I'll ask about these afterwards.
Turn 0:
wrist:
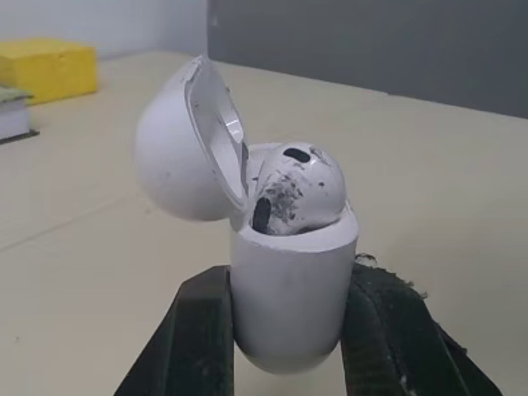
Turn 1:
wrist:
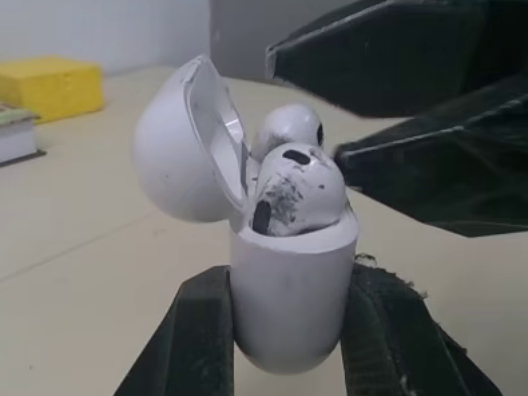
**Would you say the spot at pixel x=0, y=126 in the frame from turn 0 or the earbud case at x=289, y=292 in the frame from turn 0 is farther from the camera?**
The spot at pixel x=0, y=126 in the frame from turn 0

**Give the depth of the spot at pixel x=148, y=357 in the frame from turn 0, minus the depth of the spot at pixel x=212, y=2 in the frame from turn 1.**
-86.6cm

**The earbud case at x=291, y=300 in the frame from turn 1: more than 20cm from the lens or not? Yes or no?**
No

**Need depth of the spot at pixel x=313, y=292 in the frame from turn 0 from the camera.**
Roughly 7.7cm

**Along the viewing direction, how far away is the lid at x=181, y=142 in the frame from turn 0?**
Roughly 7.1cm

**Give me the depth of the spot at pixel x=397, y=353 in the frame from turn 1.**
Roughly 6.6cm

